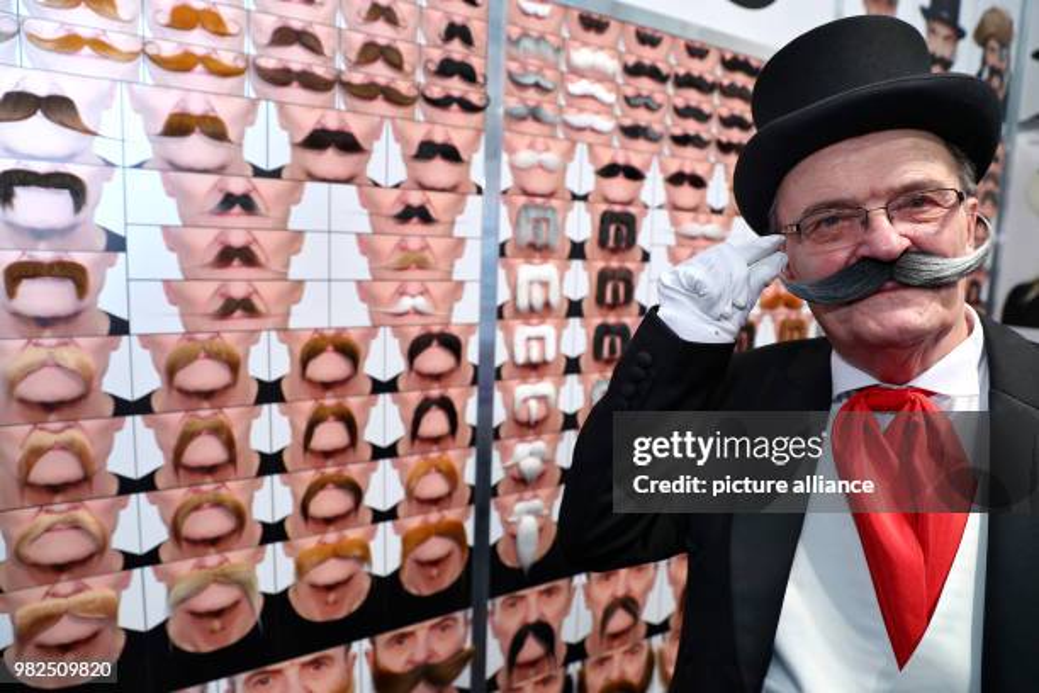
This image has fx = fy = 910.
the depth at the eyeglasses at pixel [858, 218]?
about 72.9 cm
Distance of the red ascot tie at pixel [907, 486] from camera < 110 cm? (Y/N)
Y
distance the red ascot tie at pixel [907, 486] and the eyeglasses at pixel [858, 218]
about 21.9 cm
